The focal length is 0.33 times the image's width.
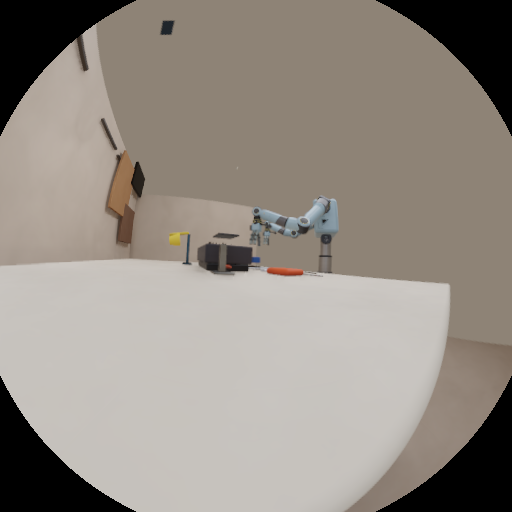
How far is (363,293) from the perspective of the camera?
0.264 metres

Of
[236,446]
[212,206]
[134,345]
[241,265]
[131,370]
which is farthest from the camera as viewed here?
[212,206]

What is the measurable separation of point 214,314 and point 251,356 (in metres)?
0.076

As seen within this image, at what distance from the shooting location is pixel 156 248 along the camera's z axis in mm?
2209

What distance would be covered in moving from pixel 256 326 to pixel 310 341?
45 mm

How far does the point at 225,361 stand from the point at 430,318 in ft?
0.640

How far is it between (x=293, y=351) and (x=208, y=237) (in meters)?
2.597

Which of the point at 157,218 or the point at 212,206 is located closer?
the point at 157,218

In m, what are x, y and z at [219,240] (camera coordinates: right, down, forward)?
(-0.573, -0.243, 2.622)

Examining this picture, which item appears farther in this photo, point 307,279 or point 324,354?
point 307,279

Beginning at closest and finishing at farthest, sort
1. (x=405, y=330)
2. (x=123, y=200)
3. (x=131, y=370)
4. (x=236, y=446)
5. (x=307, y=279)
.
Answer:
(x=236, y=446) < (x=131, y=370) < (x=405, y=330) < (x=307, y=279) < (x=123, y=200)

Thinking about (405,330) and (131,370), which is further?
(405,330)

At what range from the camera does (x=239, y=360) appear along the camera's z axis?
0.249 ft

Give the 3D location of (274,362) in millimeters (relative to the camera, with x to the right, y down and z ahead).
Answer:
(9, 55, 75)

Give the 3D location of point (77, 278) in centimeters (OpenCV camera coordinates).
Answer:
(-32.3, 4.1, 18.3)

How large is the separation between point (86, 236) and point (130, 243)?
44.26 inches

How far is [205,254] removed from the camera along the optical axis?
632 mm

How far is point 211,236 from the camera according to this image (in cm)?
256.8

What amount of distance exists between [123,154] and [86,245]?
3.176 feet

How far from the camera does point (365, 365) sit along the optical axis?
0.062m

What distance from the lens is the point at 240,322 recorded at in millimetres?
133

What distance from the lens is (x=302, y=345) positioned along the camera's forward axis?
0.094 metres

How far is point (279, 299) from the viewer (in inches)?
8.90
